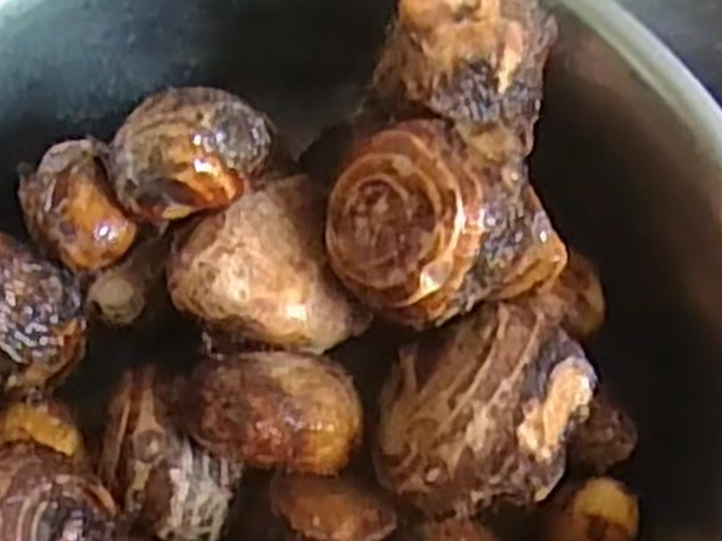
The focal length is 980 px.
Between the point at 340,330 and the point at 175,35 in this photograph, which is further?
the point at 175,35

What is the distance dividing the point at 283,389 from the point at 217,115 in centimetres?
5.6

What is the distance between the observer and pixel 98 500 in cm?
18.5

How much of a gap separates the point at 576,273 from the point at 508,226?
51mm

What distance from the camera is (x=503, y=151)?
0.195 metres

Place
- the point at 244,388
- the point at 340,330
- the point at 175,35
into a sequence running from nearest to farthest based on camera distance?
the point at 244,388, the point at 340,330, the point at 175,35

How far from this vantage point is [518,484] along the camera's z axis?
7.20 inches

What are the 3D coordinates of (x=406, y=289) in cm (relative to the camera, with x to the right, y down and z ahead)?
(0.9, 0.4, 19.2)

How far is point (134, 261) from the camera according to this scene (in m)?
0.218

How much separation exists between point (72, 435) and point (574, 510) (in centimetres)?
10.9

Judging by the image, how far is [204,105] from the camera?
194mm

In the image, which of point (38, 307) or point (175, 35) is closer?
point (38, 307)

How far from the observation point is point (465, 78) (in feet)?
0.681

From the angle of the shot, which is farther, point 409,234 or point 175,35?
point 175,35

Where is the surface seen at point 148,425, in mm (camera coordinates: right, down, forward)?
(-44, 32, 200)

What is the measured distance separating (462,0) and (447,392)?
0.077 m

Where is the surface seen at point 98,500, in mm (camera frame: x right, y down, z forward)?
(-50, 44, 185)

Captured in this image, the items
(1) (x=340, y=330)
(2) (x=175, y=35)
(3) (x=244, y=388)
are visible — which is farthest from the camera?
(2) (x=175, y=35)

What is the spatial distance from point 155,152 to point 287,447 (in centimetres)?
6.3

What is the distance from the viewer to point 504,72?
8.34 inches

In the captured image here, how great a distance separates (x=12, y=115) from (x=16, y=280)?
2.10 inches

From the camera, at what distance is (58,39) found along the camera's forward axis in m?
0.229

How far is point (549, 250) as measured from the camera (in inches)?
8.34
